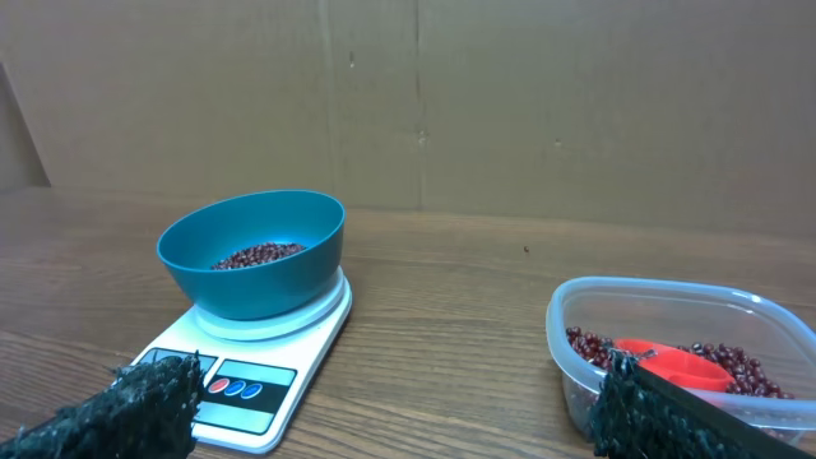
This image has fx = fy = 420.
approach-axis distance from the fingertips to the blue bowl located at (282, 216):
35.1 cm.
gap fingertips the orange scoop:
24.1 cm.
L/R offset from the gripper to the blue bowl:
13.8 cm to the left.
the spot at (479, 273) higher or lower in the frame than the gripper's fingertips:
Higher.
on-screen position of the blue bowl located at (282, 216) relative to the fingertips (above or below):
Above.
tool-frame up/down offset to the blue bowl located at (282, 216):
10.8 cm down.
